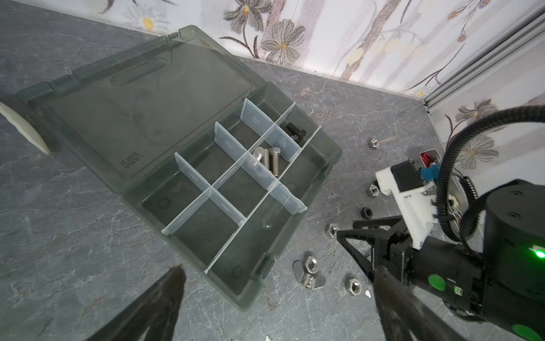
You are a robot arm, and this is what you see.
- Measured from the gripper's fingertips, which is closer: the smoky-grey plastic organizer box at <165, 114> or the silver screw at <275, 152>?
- the silver screw
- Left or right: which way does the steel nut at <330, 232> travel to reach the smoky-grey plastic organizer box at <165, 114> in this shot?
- left
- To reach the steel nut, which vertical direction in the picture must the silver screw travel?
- down
